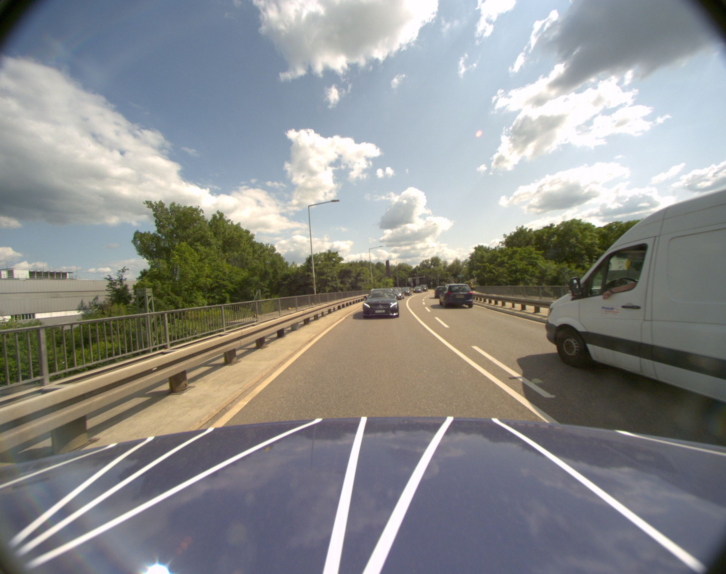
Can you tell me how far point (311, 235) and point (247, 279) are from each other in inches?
1552

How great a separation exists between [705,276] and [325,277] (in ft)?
132

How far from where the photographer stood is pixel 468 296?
15914 mm

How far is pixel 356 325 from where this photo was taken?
1140 cm

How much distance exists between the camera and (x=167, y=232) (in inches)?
2438

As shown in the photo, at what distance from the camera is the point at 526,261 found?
56.2m

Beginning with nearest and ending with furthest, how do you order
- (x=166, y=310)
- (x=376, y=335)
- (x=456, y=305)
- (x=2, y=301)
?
(x=376, y=335), (x=456, y=305), (x=166, y=310), (x=2, y=301)

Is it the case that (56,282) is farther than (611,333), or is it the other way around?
(56,282)

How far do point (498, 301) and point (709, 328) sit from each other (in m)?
13.8

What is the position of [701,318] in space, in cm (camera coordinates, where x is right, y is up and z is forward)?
(360, -31, 273)

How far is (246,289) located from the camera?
52.4m

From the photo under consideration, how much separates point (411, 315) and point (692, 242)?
11.4 m

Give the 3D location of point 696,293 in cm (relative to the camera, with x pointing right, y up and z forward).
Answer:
(364, -3, 279)

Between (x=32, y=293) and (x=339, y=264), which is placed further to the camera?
(x=32, y=293)

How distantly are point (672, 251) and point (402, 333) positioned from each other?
686 cm

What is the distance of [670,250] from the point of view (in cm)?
307

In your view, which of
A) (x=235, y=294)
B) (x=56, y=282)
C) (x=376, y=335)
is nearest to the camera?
(x=376, y=335)

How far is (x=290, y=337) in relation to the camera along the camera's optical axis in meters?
8.46

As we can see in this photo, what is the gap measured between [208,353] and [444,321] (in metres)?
10.1

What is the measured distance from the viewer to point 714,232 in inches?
106

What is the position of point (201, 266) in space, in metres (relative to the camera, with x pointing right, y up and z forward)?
(-27.67, 3.87, 43.21)

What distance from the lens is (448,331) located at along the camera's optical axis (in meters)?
9.28
